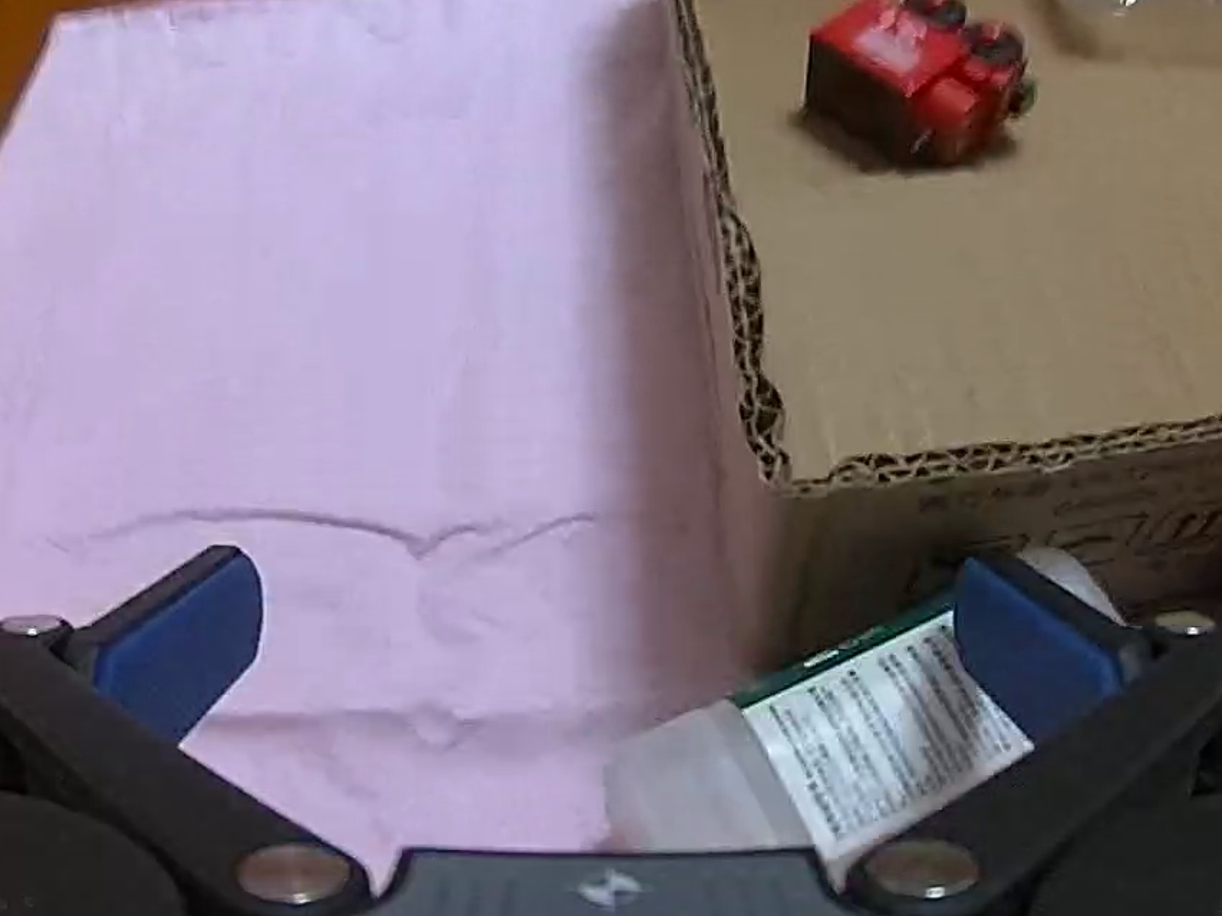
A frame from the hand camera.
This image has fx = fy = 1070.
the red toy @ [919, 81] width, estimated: 5.7 centimeters.
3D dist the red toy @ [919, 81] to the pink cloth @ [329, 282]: 16.7 centimeters.
